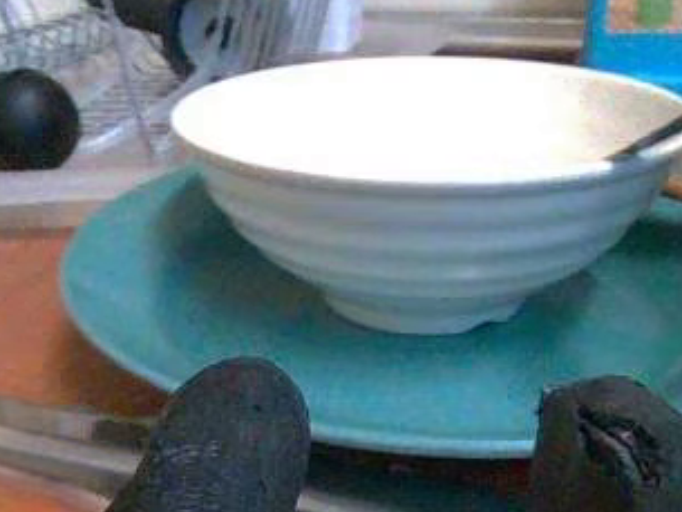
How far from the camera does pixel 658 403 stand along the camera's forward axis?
8.6 centimetres

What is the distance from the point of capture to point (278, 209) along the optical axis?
0.23 meters

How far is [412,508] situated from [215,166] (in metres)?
0.10

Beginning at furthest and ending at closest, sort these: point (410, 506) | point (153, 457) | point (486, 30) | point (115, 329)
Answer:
point (486, 30) > point (115, 329) > point (410, 506) > point (153, 457)

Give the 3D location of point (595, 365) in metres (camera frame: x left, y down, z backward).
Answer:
(-0.073, 0.032, -0.258)

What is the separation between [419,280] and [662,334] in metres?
0.09

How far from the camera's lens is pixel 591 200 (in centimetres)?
22.4

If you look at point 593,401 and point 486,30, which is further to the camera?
point 486,30

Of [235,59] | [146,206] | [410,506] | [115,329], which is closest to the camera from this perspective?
[410,506]

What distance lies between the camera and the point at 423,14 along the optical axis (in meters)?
0.79

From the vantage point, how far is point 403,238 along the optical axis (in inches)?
8.91

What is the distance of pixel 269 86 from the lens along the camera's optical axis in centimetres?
33.8

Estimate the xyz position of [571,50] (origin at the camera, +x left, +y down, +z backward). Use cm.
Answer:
(-17.6, -15.7, -71.1)

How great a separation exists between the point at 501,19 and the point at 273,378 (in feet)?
2.32

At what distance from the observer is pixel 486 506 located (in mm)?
210

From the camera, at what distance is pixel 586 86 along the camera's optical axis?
320 mm

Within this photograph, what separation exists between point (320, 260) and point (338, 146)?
111 millimetres

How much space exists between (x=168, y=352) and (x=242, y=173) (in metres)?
0.06

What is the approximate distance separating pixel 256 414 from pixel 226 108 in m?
0.24

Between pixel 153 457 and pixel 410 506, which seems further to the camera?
pixel 410 506

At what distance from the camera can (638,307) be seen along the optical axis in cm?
28.7

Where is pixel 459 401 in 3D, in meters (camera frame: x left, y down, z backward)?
(-0.032, 0.040, -0.245)

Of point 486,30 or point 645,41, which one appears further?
point 486,30
